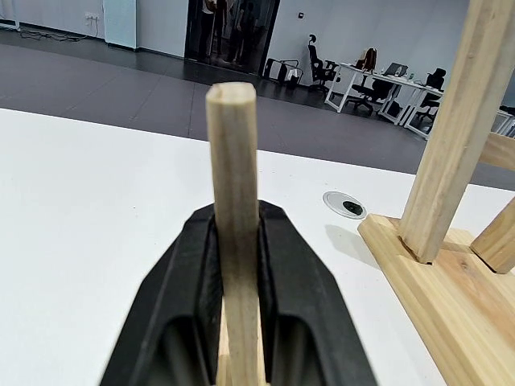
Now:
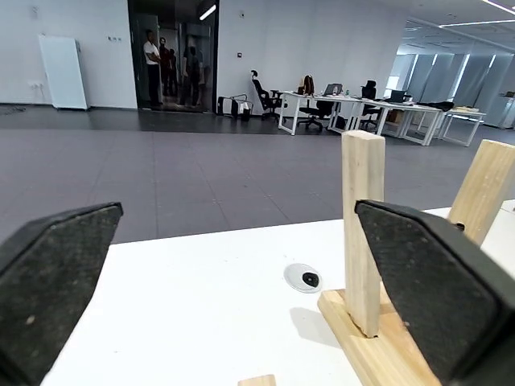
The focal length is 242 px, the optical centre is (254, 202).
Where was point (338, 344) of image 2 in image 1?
[376, 264]
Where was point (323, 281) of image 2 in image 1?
[365, 213]
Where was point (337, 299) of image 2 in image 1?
[386, 224]
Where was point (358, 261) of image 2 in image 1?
[440, 158]
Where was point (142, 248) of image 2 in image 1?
[176, 142]
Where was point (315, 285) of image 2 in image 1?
[358, 213]
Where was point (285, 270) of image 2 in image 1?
[324, 194]
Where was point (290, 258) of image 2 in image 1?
[332, 187]
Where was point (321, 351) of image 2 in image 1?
[358, 265]
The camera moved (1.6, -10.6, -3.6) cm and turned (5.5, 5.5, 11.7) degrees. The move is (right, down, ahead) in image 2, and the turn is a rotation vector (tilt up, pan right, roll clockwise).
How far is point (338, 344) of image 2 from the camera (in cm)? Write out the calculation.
Match in image 1: (376, 264)
Lens distortion: small
Without the rotation = (376, 264) rotated by (-5.5, -5.5, -11.7) degrees = (363, 262)
Shift in y = 262 − 344 = -82 px
Pixels from centre = 262 − 202 = 60 px
Depth = (focal length × move down − pixels from centre × move ahead) / shift = (242 × (-10.6) − 60 × (-3.6)) / (-82) = (-2565.2 − (-216)) / (-82) = -2349.2 / (-82) = 28.6 cm
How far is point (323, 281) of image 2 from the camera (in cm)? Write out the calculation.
Match in image 1: (365, 213)
Lens distortion: small
Without the rotation = (365, 213) rotated by (-5.5, -5.5, -11.7) degrees = (341, 216)
Shift in y = 216 − 281 = -65 px
Pixels from centre = 216 − 202 = 14 px
Depth = (focal length × move down − pixels from centre × move ahead) / shift = (242 × (-10.6) − 14 × (-3.6)) / (-65) = (-2565.2 − (-50.4)) / (-65) = -2514.8 / (-65) = 38.7 cm
